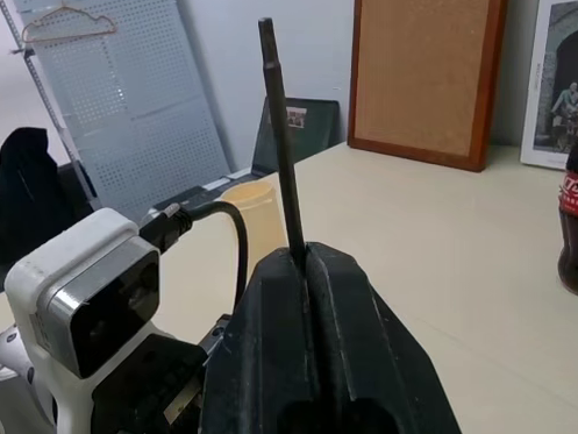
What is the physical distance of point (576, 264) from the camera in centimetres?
38.2

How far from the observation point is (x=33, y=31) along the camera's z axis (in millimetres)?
1217

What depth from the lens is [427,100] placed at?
68.7 cm

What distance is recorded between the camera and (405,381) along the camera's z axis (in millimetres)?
62

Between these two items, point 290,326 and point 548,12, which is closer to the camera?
point 290,326

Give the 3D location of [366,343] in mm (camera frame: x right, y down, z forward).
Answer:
(11, 18, 65)

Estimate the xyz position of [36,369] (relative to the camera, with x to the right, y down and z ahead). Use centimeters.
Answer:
(-9.0, 5.5, 15.6)

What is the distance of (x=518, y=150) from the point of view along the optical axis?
0.68 metres

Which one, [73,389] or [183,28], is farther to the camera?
[183,28]

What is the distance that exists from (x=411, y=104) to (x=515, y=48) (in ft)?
0.50

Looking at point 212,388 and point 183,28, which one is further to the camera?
point 183,28

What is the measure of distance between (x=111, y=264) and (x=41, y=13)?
1369 mm

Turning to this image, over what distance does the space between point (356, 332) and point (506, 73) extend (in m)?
0.69

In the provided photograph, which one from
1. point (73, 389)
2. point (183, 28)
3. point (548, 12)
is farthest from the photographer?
point (183, 28)

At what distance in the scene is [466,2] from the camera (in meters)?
0.61

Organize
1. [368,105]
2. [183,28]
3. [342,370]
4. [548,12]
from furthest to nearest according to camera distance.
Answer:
[183,28]
[368,105]
[548,12]
[342,370]

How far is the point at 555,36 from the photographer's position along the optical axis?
573 millimetres

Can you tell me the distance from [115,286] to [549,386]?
0.30 m

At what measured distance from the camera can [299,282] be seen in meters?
0.08

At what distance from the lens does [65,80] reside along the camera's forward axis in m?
1.29

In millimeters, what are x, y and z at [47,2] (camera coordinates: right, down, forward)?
(-668, -593, 1210)

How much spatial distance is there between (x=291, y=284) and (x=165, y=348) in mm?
108

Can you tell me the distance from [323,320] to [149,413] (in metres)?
0.10
